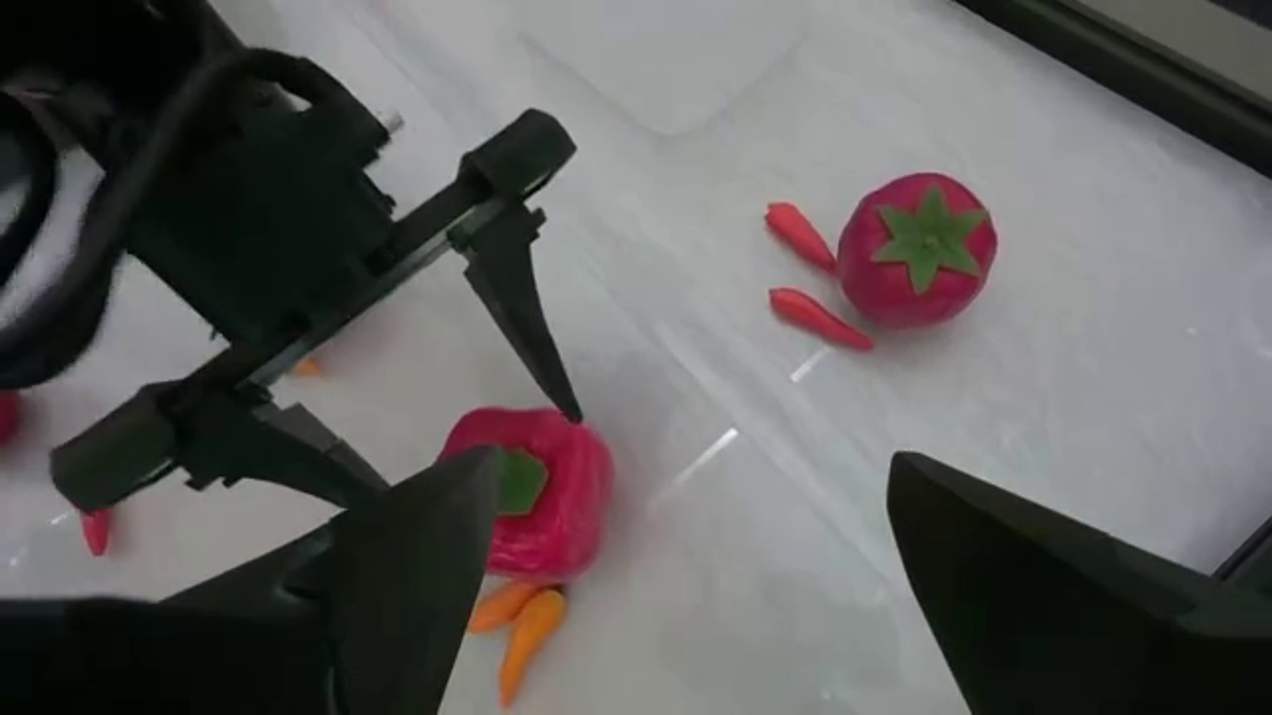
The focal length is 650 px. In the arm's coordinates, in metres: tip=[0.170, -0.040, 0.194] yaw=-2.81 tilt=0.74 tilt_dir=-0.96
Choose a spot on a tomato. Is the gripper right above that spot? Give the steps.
Tomato: at (915, 251)
Going straight down, the gripper lands at: (771, 551)
Offset right in the picture ~ 0.069 m
Offset up in the picture ~ 0.116 m
Picture right, in the arm's axes = (cos(yaw), sin(yaw)) = (cos(-2.81), sin(-2.81)) = (-0.946, -0.326)
Picture up, in the arm's axes = (-sin(yaw), cos(yaw)) = (0.326, -0.946)
Move = offset right * picture right + offset up * picture up = 0.069 * (-0.946, -0.326) + 0.116 * (0.326, -0.946) = (-0.027, -0.132) m
Target = tip + move = (0.170, -0.040) + (-0.027, -0.132) = (0.143, -0.172) m
Distance to move = sqrt((-0.027)**2 + (-0.132)**2) = 0.135 m
Lined up (within 0.02 m)? 0.135 >= 0.02, so no
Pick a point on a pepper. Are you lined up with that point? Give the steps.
Pepper: at (521, 493)
Going straight down, the gripper lands at: (771, 551)
Offset right in the picture ~ -0.090 m
Offset up in the picture ~ 0.017 m
Picture right, in the arm's axes = (cos(yaw), sin(yaw)) = (cos(-2.81), sin(-2.81)) = (-0.946, -0.326)
Picture up, in the arm's axes = (-sin(yaw), cos(yaw)) = (0.326, -0.946)
Move = offset right * picture right + offset up * picture up = -0.090 * (-0.946, -0.326) + 0.017 * (0.326, -0.946) = (0.091, 0.013) m
Target = tip + move = (0.170, -0.040) + (0.091, 0.013) = (0.261, -0.027) m
Distance to move = sqrt(0.091**2 + 0.013**2) = 0.092 m
Lined up (within 0.02 m)? 0.092 >= 0.02, so no
